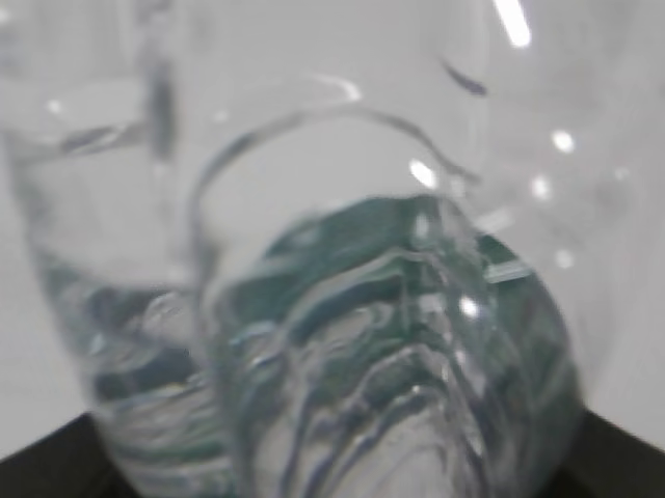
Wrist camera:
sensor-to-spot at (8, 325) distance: 29.3 cm
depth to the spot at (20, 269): 29.4 cm
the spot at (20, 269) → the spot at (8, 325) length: 3.2 cm
